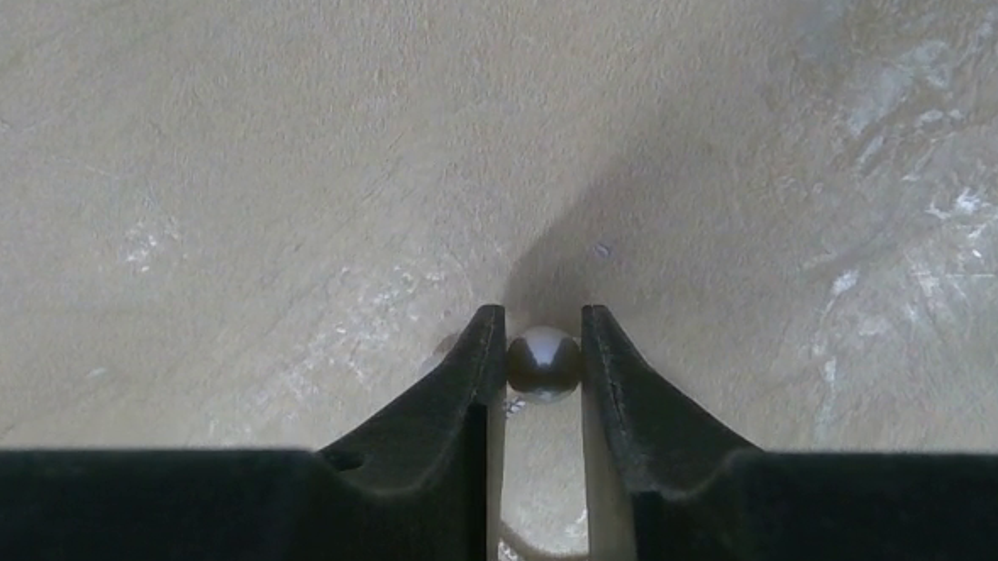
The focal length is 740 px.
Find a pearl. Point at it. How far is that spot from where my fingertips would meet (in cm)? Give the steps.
Where the fingertips would meet: pixel (544, 321), depth: about 15.0 cm
Pearl: pixel (546, 361), depth: about 14.4 cm
Forward = object depth - fingertip depth = 14.4 - 15.0 = -0.6 cm
Right of the fingertips: about 0.0 cm
Down from the fingertips: about 0.7 cm
Straight-line distance = sqrt(forward^2 + right^2 + down^2) = sqrt((-0.6)^2 + 0.0^2 + 0.7^2) = 0.9 cm
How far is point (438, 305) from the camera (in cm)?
16.0
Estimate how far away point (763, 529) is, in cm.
3.3
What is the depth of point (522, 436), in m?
0.165
